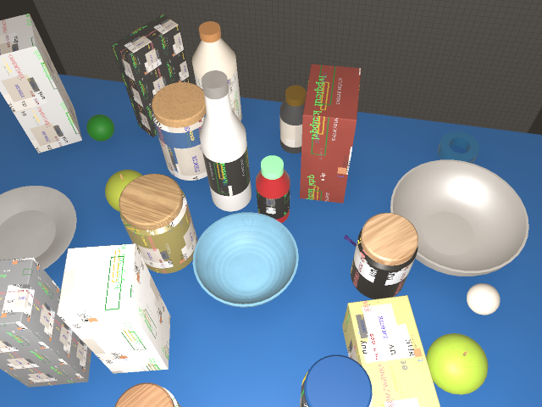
(1) What is the distance between the camera and the ball at pixel <100, 127> in centimetres? Return JSON.
Solution: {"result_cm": 82.5}
(2) What is the distance between the camera and the bowl at pixel <461, 217> in centimetres? Return JSON.
Solution: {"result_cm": 75.5}
(3) What is the distance between the camera and the spot at <40, 244> in centimetres? Return JSON.
Solution: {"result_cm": 74.7}
(4) What is the distance between the camera and the jar at pixel <158, 222> in centimetres? Return JSON.
Solution: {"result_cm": 61.8}
